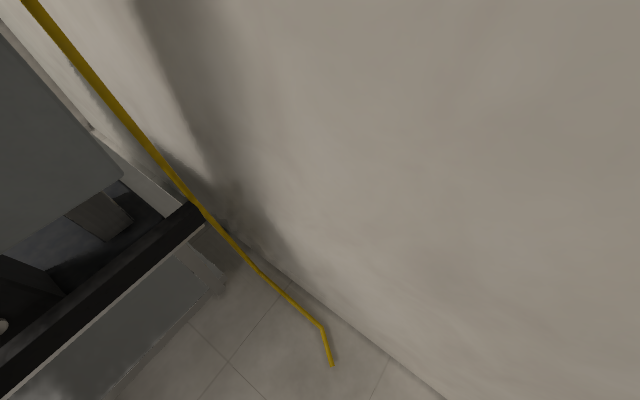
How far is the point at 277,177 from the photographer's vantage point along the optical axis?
101.4cm

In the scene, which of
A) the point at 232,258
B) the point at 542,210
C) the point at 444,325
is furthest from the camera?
the point at 232,258

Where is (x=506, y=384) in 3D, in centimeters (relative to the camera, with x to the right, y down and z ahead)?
(75.0, 74.2, 102.7)

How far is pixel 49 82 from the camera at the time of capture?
2502 millimetres

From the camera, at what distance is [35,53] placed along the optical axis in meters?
2.176

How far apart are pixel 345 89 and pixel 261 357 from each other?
187.6 cm

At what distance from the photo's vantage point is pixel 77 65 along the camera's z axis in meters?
0.767

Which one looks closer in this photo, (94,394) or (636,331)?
(636,331)

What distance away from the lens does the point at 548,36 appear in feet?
1.036

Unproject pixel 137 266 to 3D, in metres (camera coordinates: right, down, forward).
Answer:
(-0.691, 0.252, 0.967)

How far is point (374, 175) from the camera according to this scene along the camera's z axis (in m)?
0.671

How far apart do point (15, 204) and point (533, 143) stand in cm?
122.5

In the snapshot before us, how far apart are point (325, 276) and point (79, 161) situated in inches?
47.02

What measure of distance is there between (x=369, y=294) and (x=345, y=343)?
0.824 meters

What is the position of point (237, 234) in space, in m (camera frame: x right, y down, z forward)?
(-0.705, 0.295, 2.183)

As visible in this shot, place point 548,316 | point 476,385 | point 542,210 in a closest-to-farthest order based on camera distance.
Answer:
point 542,210
point 548,316
point 476,385

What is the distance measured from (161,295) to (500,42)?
218.8 cm

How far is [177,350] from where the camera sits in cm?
177.8

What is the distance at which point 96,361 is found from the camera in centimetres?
157.2

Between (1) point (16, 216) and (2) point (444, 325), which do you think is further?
(2) point (444, 325)

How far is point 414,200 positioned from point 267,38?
0.517 m

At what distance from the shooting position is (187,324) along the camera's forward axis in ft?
6.141

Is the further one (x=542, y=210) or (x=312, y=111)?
(x=312, y=111)
